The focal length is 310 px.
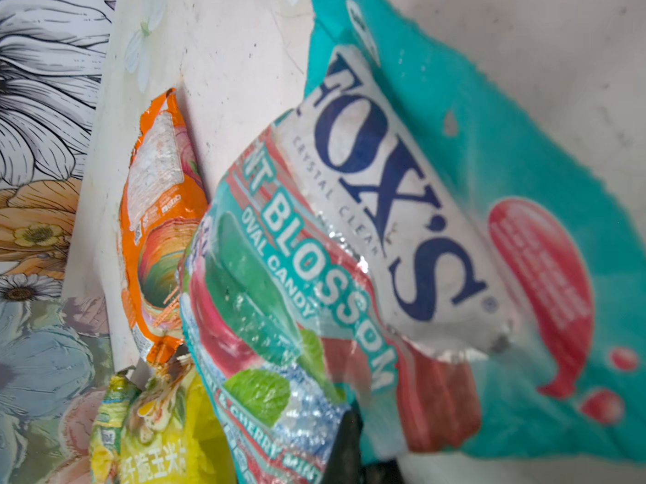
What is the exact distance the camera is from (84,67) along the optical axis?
1.393 ft

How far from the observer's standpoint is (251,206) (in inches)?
3.81

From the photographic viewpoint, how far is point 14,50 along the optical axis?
39.2 centimetres

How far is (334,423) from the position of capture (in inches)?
3.28

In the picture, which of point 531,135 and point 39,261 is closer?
point 531,135

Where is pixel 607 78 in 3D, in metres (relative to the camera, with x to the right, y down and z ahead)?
(0.066, -0.035, 0.064)

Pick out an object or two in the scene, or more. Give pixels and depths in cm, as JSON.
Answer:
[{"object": "orange packet", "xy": [157, 226], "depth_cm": 20.0}]

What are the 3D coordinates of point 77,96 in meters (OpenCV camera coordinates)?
(-0.311, -0.176, 0.446)

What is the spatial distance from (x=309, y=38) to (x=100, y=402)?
391mm

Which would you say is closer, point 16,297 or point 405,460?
point 405,460

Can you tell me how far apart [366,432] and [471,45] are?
104 millimetres

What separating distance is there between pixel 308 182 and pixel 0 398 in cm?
39.4

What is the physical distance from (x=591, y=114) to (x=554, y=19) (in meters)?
0.025

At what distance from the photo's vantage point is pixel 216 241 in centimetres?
10.7

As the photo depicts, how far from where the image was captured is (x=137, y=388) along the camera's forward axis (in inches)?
11.42

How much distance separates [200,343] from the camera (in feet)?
0.372

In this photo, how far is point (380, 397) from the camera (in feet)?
0.242

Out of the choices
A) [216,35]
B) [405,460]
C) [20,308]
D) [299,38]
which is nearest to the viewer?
[405,460]
